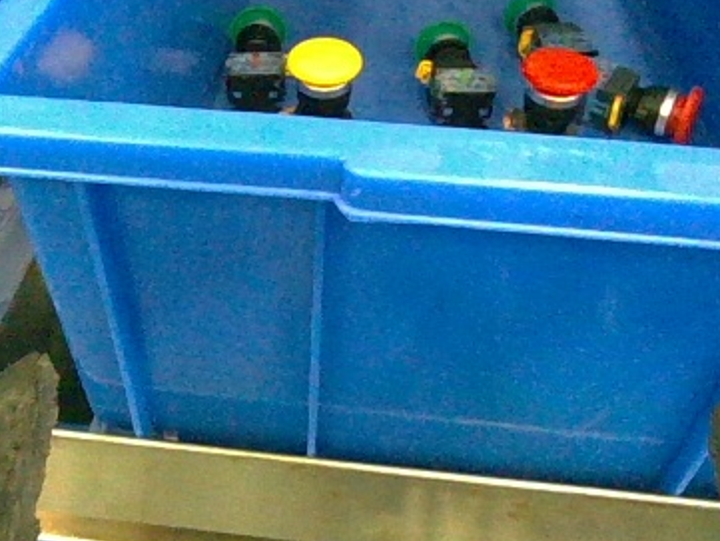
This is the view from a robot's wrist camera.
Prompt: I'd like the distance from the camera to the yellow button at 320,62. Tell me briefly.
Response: 44.3 centimetres from the camera.

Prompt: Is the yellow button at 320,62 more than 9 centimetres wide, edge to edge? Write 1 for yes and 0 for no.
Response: 0

